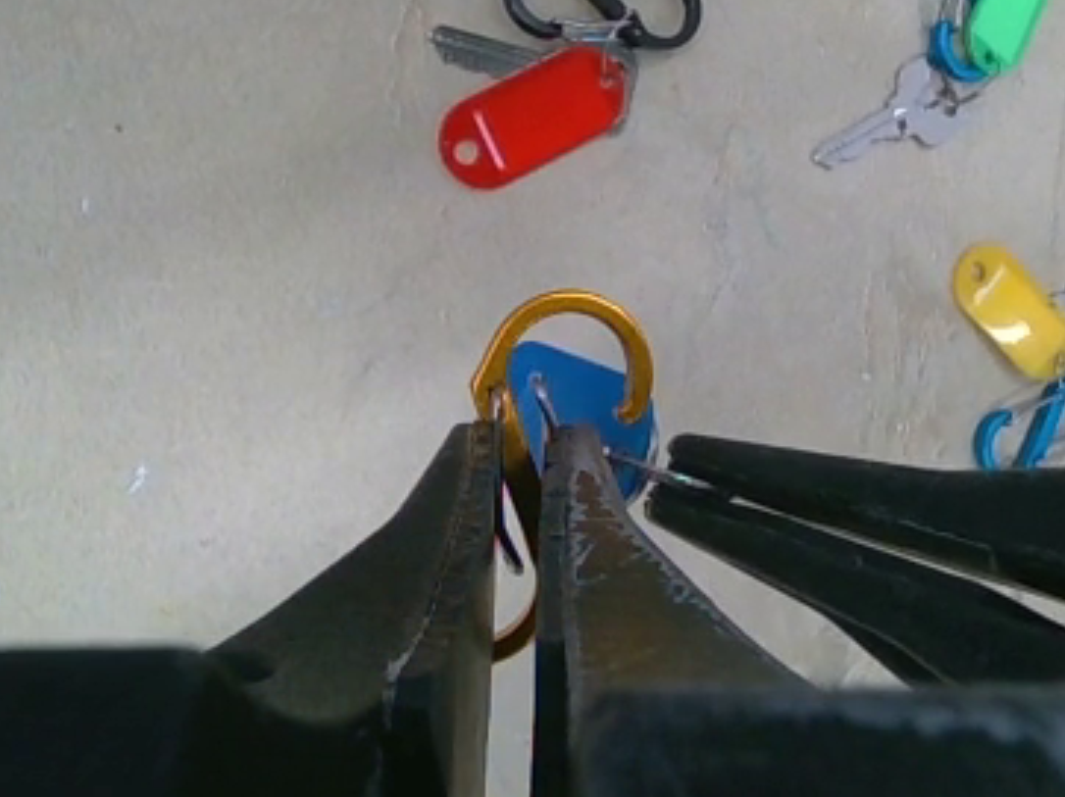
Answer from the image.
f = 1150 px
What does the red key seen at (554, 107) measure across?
roughly 2.1 cm
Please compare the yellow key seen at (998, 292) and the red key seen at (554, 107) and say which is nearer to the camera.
The red key, by the look of it.
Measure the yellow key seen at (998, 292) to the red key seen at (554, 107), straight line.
Straight line: 15.1 cm.
